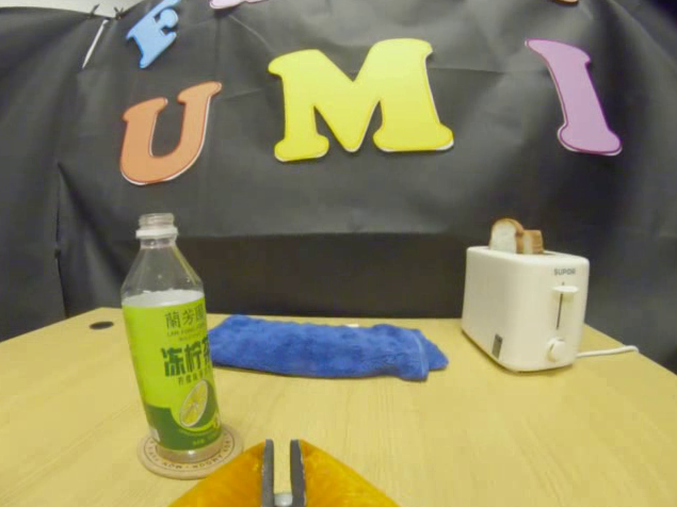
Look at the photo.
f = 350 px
What's the distance to the point at [365, 120] from the camera position? In cm, please. Round it. Number only.
67

I'm trying to tell which is farther from the camera, the point at [184, 396] or the point at [189, 224].
point at [189, 224]

Does the point at [204, 125] lie beyond 100 cm of the camera? Yes or no?
No

Does the point at [67, 169] appear closer to the camera than the point at [391, 197] in this picture? Yes or no?
No

what depth is the point at [296, 271] at
In cm, please. Round it. Number only.
73

How far apart are the point at [184, 396] and the point at [189, 224] in real space, point to point? In cm, please. Round it. Number only.
65

